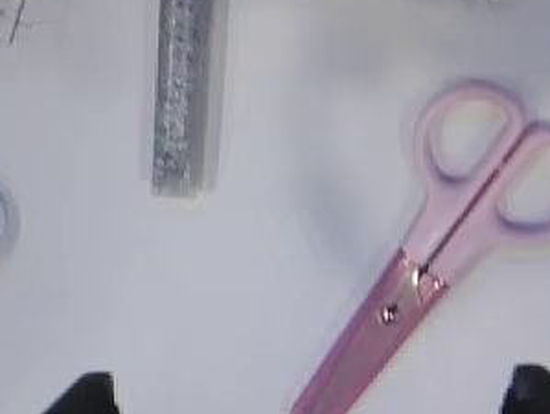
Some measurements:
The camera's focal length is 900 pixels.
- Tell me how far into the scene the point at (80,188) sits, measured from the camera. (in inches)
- Somewhere near 11.7 in.
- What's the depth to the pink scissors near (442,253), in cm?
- Estimated at 26.2 cm.
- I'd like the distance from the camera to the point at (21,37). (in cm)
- Close to 29.5 cm.
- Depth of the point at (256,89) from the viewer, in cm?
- Maybe 27.6 cm.
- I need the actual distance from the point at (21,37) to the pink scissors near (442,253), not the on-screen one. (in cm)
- Around 15.1 cm.
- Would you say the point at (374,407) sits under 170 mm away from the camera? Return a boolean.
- False
